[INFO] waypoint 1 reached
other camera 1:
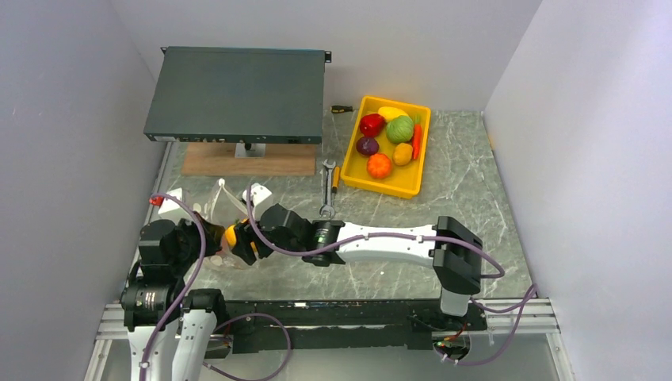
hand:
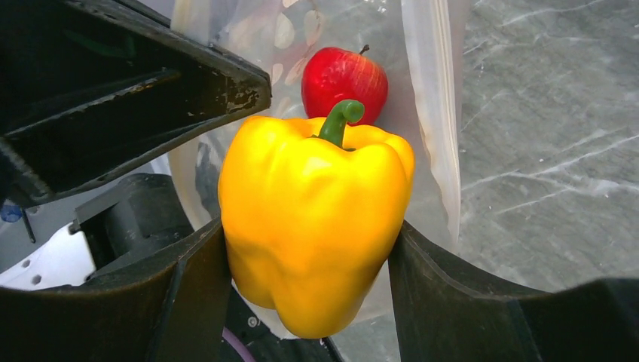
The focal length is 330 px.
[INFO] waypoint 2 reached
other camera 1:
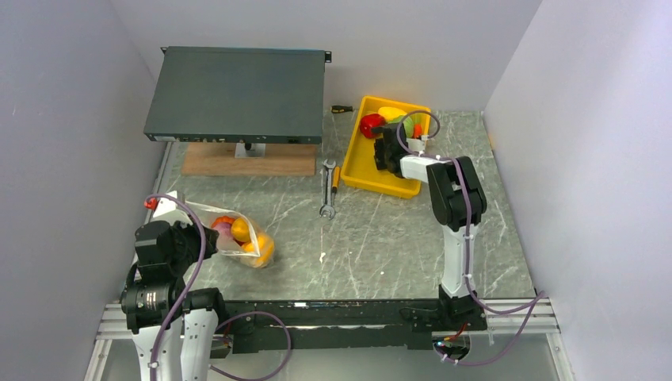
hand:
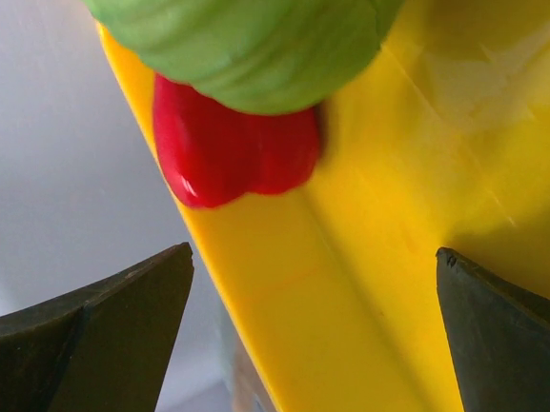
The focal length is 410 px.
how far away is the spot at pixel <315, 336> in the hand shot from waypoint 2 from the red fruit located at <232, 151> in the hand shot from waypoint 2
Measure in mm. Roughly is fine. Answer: 98
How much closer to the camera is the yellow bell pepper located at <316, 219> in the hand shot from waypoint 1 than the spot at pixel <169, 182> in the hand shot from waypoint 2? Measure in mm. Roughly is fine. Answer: 72
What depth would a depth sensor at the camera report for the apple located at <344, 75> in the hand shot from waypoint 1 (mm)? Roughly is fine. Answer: 266
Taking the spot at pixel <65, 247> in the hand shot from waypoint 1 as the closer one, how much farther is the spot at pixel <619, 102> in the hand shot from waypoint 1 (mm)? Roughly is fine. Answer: 38
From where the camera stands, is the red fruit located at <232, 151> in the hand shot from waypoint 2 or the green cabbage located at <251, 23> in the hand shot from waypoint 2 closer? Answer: green cabbage
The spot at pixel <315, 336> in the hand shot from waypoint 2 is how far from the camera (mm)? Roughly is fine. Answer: 199
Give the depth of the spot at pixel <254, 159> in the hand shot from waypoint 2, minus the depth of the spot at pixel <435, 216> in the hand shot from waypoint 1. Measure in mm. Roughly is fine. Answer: -128
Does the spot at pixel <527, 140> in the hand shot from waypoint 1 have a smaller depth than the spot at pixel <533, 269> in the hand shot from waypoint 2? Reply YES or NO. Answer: NO
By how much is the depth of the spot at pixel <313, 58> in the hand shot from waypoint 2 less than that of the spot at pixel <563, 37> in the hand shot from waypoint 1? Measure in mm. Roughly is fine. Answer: 200
